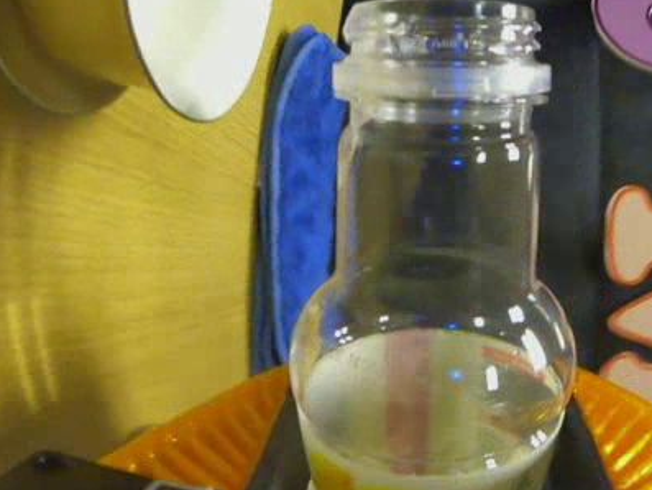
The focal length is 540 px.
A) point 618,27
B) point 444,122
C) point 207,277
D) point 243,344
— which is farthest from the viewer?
point 618,27

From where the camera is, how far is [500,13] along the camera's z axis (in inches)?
2.99

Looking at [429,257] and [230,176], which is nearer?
[429,257]

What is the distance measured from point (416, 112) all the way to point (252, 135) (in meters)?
0.30

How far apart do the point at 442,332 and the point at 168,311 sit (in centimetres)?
20.6

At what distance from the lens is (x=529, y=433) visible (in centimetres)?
9.9

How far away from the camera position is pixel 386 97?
3.40 inches

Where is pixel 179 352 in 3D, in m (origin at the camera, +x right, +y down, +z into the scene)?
(-0.083, 0.070, 0.284)

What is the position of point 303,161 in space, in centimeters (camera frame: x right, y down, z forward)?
(-2.0, -7.7, 43.3)

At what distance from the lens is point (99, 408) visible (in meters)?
0.20

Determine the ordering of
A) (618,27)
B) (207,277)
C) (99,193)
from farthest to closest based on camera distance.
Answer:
(618,27) → (207,277) → (99,193)

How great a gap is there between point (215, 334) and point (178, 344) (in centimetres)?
5.2

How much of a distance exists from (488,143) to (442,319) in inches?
1.50

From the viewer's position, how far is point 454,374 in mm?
96

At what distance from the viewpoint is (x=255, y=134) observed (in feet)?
1.25

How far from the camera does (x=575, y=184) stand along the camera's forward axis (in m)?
0.55

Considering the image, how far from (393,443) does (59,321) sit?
140 millimetres

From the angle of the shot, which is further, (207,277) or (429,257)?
(207,277)

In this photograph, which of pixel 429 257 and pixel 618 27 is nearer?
pixel 429 257

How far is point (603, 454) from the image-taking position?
0.310ft

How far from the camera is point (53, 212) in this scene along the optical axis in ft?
0.58

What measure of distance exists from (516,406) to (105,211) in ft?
0.59

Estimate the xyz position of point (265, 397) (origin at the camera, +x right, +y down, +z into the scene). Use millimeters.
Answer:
(-17, 46, 134)
